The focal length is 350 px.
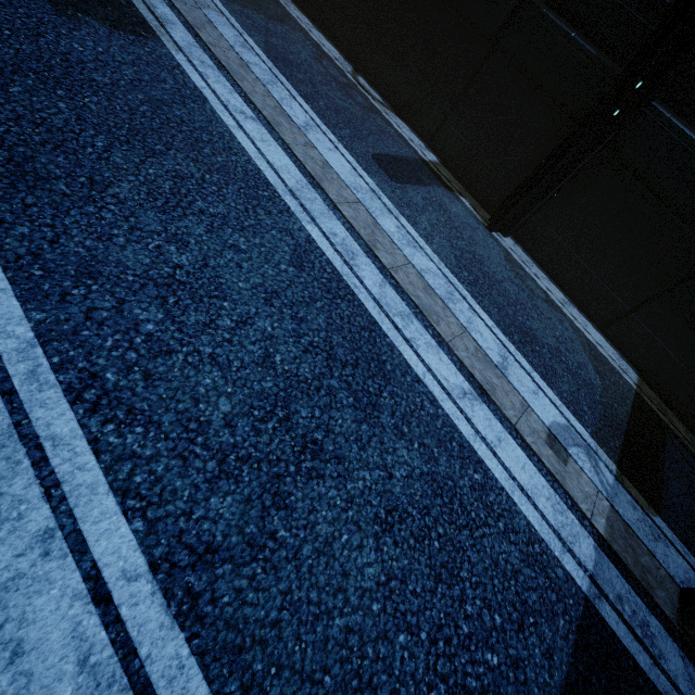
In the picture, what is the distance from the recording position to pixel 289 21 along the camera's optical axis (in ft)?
29.0

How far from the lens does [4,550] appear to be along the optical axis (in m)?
1.64

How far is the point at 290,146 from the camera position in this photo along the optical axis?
5.17 meters

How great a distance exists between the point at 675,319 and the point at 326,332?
730cm

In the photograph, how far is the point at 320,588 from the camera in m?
2.21

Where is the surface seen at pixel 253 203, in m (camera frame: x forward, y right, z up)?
(4.02, -1.09, 1.66)

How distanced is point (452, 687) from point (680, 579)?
3830 mm

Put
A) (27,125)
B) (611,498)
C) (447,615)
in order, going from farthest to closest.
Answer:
(611,498) → (27,125) → (447,615)

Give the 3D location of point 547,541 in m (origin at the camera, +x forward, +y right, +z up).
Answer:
(3.39, 1.96, -1.89)

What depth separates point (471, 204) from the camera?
7.98 m

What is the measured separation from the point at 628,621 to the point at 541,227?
705cm

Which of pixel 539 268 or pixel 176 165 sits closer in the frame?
pixel 176 165

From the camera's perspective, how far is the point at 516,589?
292 centimetres

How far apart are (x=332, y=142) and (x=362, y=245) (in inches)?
102

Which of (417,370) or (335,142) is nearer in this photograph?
(417,370)

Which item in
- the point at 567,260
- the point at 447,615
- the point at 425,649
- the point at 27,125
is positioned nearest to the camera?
the point at 425,649

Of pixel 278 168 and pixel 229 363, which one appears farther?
pixel 278 168

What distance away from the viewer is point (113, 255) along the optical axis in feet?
9.07

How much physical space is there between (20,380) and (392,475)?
8.58 feet

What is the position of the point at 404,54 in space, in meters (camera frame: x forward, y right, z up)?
(8.53, 1.40, 7.18)

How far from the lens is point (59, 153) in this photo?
3049 mm

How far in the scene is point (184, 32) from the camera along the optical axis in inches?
220

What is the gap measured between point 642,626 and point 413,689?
9.31ft
